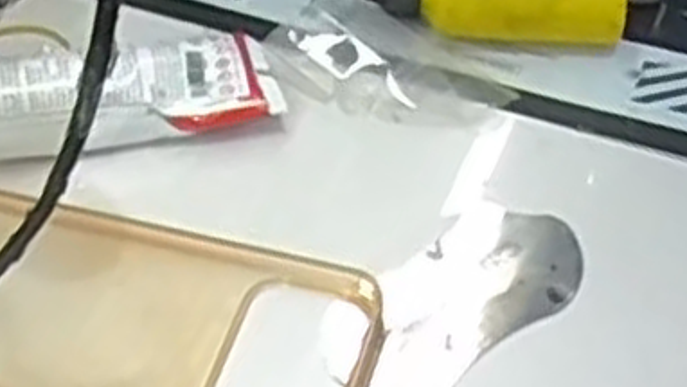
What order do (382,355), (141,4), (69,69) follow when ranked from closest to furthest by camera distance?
1. (382,355)
2. (69,69)
3. (141,4)

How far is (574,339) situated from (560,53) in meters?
0.137

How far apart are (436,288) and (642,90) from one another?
0.423ft

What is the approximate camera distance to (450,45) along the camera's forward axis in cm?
50.8

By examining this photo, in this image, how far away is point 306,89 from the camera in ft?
1.647

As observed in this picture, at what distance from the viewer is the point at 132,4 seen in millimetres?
538

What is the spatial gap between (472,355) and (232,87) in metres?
0.142

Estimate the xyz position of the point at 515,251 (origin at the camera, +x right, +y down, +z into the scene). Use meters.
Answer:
(0.062, 0.021, 0.448)

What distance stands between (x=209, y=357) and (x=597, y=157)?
0.550 feet

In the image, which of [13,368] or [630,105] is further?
[630,105]

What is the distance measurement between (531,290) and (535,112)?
0.088 metres

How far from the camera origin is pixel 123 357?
431 millimetres

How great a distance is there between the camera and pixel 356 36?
0.503m

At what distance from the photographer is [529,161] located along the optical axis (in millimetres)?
473

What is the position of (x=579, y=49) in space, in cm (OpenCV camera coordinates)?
(9.8, -5.9, 50.6)

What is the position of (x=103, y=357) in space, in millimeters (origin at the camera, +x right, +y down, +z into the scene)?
(-82, 56, 430)

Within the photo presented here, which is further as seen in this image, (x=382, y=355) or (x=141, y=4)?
(x=141, y=4)

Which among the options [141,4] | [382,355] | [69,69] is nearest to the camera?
[382,355]

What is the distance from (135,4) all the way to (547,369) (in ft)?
0.803

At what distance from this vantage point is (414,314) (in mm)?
433

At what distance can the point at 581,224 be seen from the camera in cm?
45.4

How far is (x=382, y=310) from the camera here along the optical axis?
0.434 meters

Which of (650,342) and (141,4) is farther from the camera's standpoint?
(141,4)
